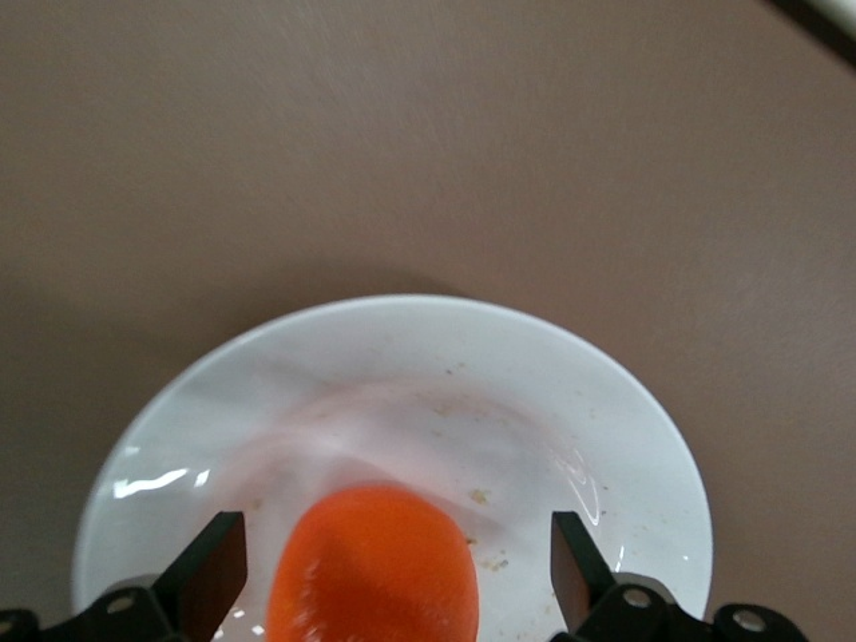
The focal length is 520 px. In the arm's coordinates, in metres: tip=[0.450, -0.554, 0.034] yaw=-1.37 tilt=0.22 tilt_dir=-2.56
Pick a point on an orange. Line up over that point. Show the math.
Orange: pixel (375, 569)
Spot straight below the gripper: (397, 456)
Offset right in the picture ≈ -0.008 m
Offset up in the picture ≈ -0.016 m
Picture right, in the arm's axes = (cos(yaw), sin(yaw)) = (cos(-1.37), sin(-1.37)) = (0.199, -0.980)
Picture up, in the arm's axes = (-sin(yaw), cos(yaw)) = (0.980, 0.199)
Move = offset right · picture right + offset up · picture up = -0.008 · (0.199, -0.980) + (-0.016) · (0.980, 0.199) = (-0.017, 0.005) m
Target = tip + move = (0.450, -0.554) + (-0.017, 0.005) = (0.433, -0.549) m
Distance to move = √((-0.017)² + 0.005²) = 0.018 m
Already lined up (within 0.02 m)? 0.018 < 0.02, so yes
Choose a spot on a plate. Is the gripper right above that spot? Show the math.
Plate: pixel (401, 361)
Spot straight below the gripper: (397, 456)
Offset right in the picture ≈ 0.003 m
Offset up in the picture ≈ 0.043 m
Picture right, in the arm's axes = (cos(yaw), sin(yaw)) = (cos(-1.37), sin(-1.37)) = (0.199, -0.980)
Picture up, in the arm's axes = (-sin(yaw), cos(yaw)) = (0.980, 0.199)
Move = offset right · picture right + offset up · picture up = 0.003 · (0.199, -0.980) + 0.043 · (0.980, 0.199) = (0.043, 0.006) m
Target = tip + move = (0.450, -0.554) + (0.043, 0.006) = (0.493, -0.548) m
Distance to move = √(0.043² + 0.006²) = 0.043 m
Lined up (within 0.02 m)? 0.043 ≥ 0.02, so no
